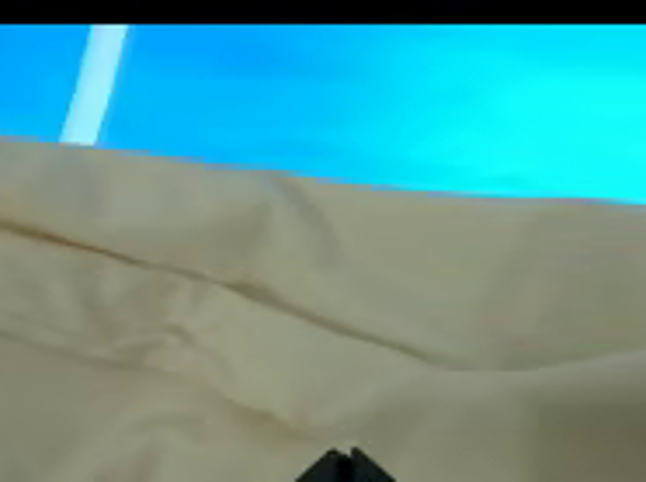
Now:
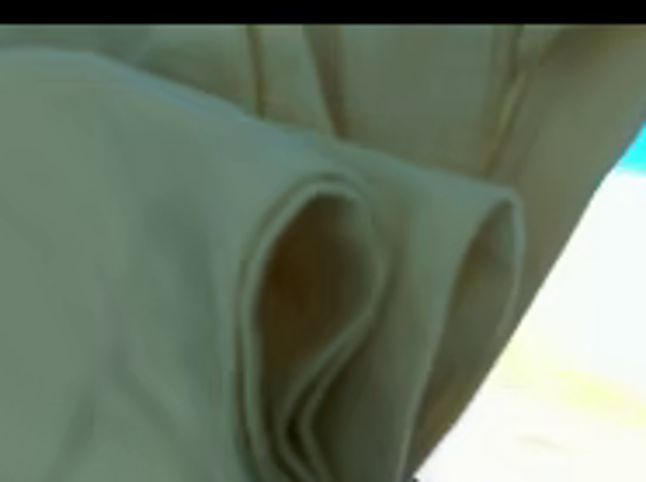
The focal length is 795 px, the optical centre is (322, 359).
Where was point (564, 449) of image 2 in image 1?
out of view
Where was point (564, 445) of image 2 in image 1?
out of view
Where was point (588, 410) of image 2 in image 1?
out of view
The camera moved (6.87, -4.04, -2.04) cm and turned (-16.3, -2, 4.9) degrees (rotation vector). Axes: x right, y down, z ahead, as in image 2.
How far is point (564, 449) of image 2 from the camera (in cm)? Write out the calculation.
Match in image 1: out of view, so can't triangulate
Depth ≈ 24.3 cm
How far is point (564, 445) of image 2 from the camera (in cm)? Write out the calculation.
Match in image 1: out of view, so can't triangulate
Depth ≈ 24.3 cm
